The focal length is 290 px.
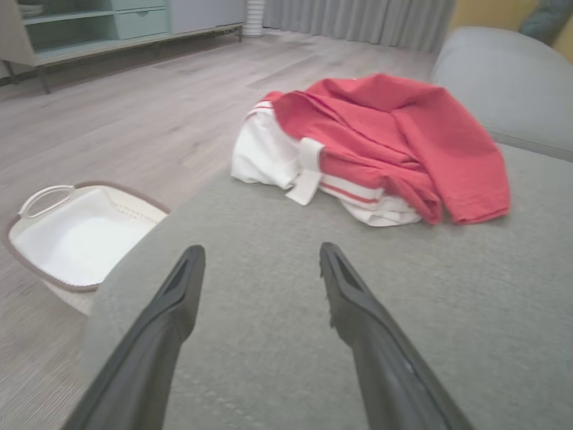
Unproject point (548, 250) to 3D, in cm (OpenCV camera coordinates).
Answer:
(20.6, 2.8, 23.9)

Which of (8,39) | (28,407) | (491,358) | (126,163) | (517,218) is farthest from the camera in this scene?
(8,39)

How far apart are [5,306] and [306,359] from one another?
701mm

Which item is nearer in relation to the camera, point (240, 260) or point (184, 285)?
point (184, 285)

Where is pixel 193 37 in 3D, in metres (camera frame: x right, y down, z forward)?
(-0.862, -1.637, 2.668)

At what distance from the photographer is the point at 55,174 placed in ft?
2.921

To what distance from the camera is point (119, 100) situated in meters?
1.419

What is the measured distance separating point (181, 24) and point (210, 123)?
4.267 ft

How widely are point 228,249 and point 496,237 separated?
0.706 ft

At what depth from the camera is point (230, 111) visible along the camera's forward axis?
1417 mm

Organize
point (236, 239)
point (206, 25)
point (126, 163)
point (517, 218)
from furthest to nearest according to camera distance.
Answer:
point (206, 25) → point (126, 163) → point (517, 218) → point (236, 239)

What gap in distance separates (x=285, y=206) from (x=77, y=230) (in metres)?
0.544

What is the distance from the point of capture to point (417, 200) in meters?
0.239

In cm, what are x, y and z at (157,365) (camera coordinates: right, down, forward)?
(-3.0, 3.4, 6.3)

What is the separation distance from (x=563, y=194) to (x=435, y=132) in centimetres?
14.6

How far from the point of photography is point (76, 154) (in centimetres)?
100.0

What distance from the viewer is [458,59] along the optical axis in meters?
1.108

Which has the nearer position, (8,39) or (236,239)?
(236,239)

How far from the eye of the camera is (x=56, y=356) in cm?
47.3

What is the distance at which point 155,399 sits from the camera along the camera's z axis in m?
0.060

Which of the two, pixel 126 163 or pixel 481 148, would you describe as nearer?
pixel 481 148

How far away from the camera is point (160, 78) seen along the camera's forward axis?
1.752 meters

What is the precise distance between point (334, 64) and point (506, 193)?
2.460 m
